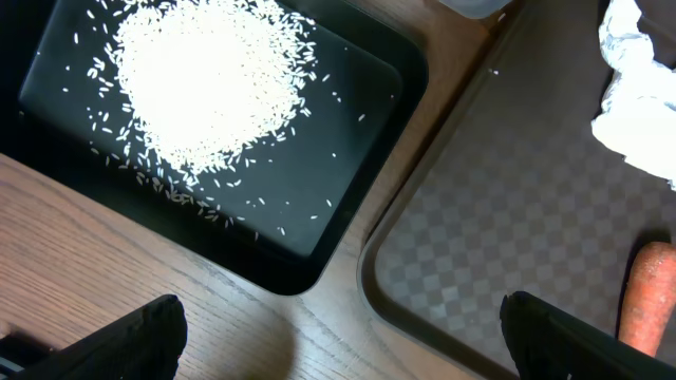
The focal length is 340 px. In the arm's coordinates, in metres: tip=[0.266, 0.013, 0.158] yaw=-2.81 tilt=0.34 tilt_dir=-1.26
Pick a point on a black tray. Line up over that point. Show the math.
Black tray: pixel (372, 59)
Going straight down, the gripper lands at: (337, 210)
Gap right in the picture ≈ 0.024 m
Gap up in the picture ≈ 0.111 m
Picture right, in the arm's axes = (cos(yaw), sin(yaw)) = (cos(-2.81), sin(-2.81)) = (-0.946, -0.326)
Picture up, in the arm's axes = (-sin(yaw), cos(yaw)) = (0.326, -0.946)
Move = gap right × picture right + gap up × picture up = 0.024 × (-0.946, -0.326) + 0.111 × (0.326, -0.946) = (0.013, -0.113) m
Target = tip + move = (0.266, 0.013) + (0.013, -0.113) = (0.279, -0.100) m
Distance to move = √(0.013² + (-0.113)²) = 0.114 m
Lined up before moving (within 0.02 m)? 0.114 ≥ 0.02, so no
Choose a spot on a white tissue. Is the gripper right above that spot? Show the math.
White tissue: pixel (635, 126)
Going straight down, the gripper lands at: (337, 210)
Gap right in the picture ≈ 0.213 m
Gap up in the picture ≈ 0.065 m
Picture right, in the arm's axes = (cos(yaw), sin(yaw)) = (cos(-2.81), sin(-2.81)) = (-0.946, -0.326)
Picture up, in the arm's axes = (-sin(yaw), cos(yaw)) = (0.326, -0.946)
Move = gap right × picture right + gap up × picture up = 0.213 × (-0.946, -0.326) + 0.065 × (0.326, -0.946) = (-0.180, -0.131) m
Target = tip + move = (0.266, 0.013) + (-0.180, -0.131) = (0.086, -0.118) m
Distance to move = √((-0.180)² + (-0.131)²) = 0.223 m
Lined up (within 0.02 m)? 0.223 ≥ 0.02, so no
